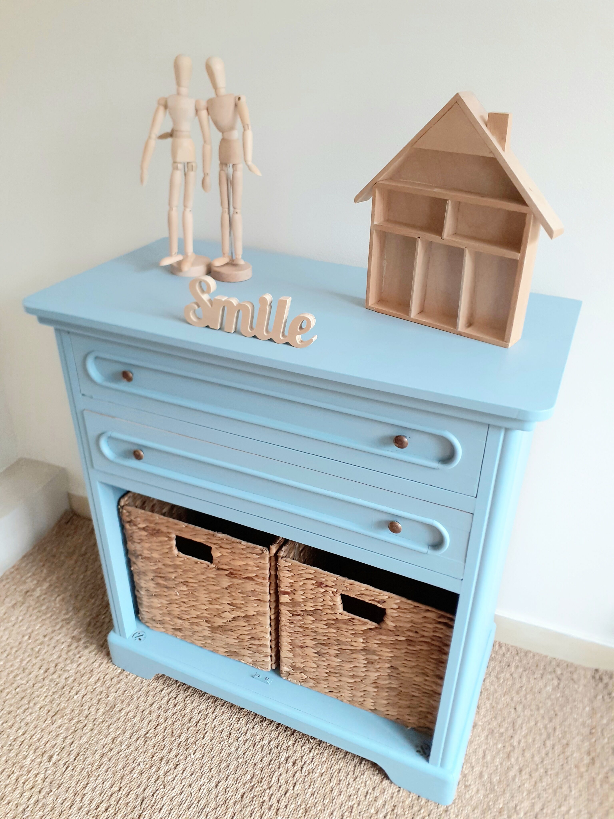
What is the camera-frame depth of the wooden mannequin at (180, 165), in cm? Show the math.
Edges: (178, 55), (176, 274)
Physical size across the line of sight: about 34.8 cm
Size in the image = sqrt((178 - 176)^2 + (274 - 55)^2) = 219 px
Focal length: about 640 px
Distance = focal length * physical size / size in the image = 640 * 34.8 / 219 = 101.7 cm
